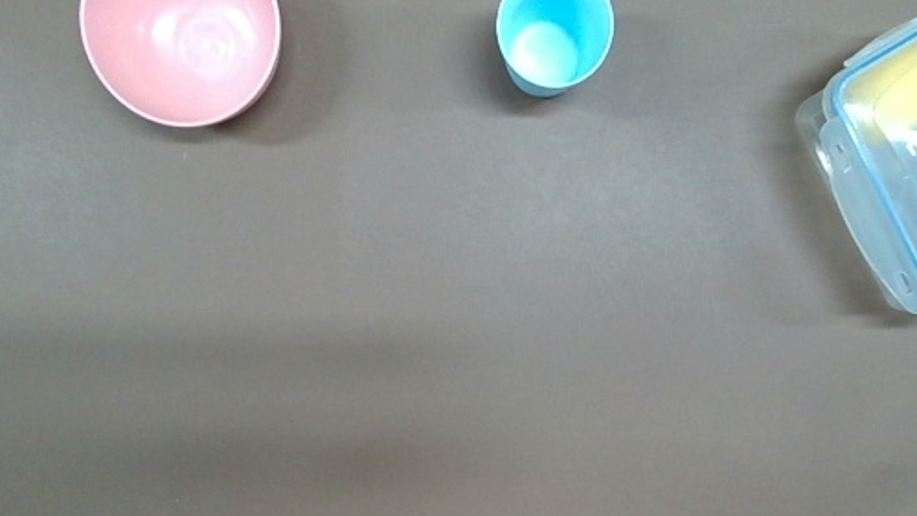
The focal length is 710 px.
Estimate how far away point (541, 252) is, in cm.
56.4
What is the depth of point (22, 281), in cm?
56.0
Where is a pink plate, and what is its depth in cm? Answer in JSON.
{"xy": [181, 17], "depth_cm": 52.3}
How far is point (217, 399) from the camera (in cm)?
57.8
